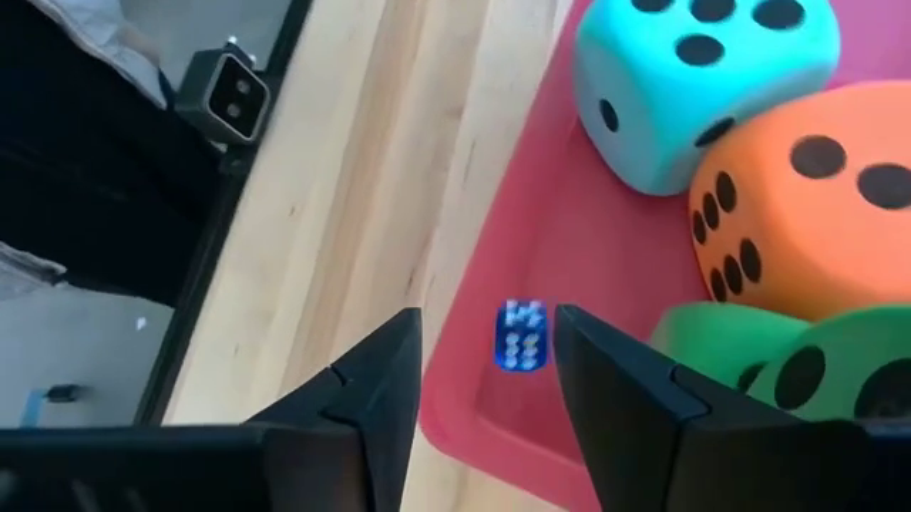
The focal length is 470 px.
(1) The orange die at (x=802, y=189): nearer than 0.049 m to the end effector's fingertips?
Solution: No
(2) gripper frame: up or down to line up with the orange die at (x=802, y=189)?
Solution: Up
